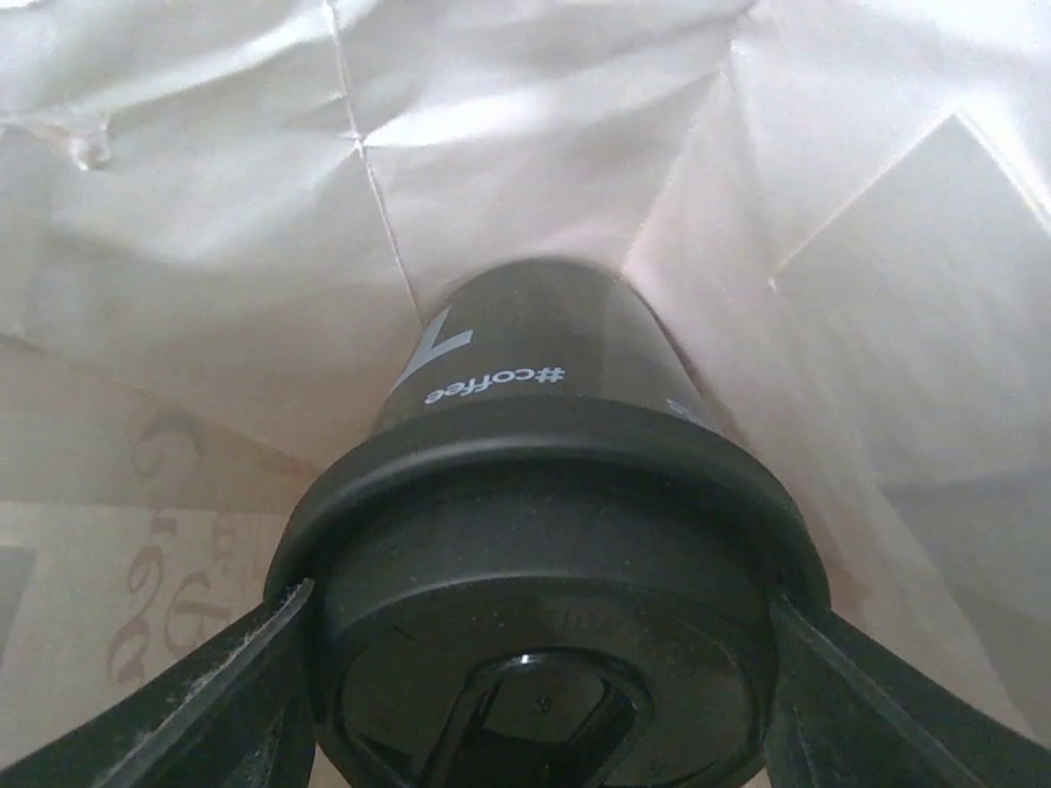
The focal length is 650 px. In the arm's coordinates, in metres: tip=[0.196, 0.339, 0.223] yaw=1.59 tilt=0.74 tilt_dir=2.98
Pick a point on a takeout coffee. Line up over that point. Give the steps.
Takeout coffee: at (526, 427)
Going straight down, the gripper lands at: (537, 619)
Offset right in the picture ≈ -0.005 m
Offset up in the picture ≈ 0.024 m
Picture right, in the arm's axes = (cos(yaw), sin(yaw)) = (cos(1.59), sin(1.59)) = (-0.019, 1.000)
Picture up, in the arm's axes = (-sin(yaw), cos(yaw)) = (-1.000, -0.019)
Move = offset right * picture right + offset up * picture up = -0.005 * (-0.019, 1.000) + 0.024 * (-1.000, -0.019) = (-0.024, -0.005) m
Target = tip + move = (0.196, 0.339) + (-0.024, -0.005) = (0.172, 0.334) m
Distance to move = sqrt((-0.024)^2 + (-0.005)^2) = 0.025 m
Lined up before moving (within 0.02 m)? 0.025 >= 0.02, so no
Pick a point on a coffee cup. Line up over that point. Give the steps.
Coffee cup: at (526, 370)
Going straight down, the gripper lands at: (537, 619)
Offset right in the picture ≈ -0.002 m
Offset up in the picture ≈ 0.037 m
Picture right, in the arm's axes = (cos(yaw), sin(yaw)) = (cos(1.59), sin(1.59)) = (-0.019, 1.000)
Picture up, in the arm's axes = (-sin(yaw), cos(yaw)) = (-1.000, -0.019)
Move = offset right * picture right + offset up * picture up = -0.002 * (-0.019, 1.000) + 0.037 * (-1.000, -0.019) = (-0.037, -0.003) m
Target = tip + move = (0.196, 0.339) + (-0.037, -0.003) = (0.159, 0.336) m
Distance to move = sqrt((-0.037)^2 + (-0.003)^2) = 0.037 m
Lined up before moving (within 0.02 m)? 0.037 >= 0.02, so no
